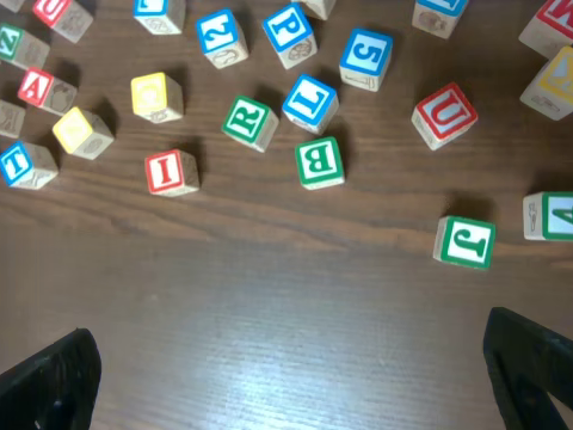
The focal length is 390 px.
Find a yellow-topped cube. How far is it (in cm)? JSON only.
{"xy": [156, 91], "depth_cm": 30.7}
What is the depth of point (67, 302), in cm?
35.1
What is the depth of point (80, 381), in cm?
8.9
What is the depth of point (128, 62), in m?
0.350
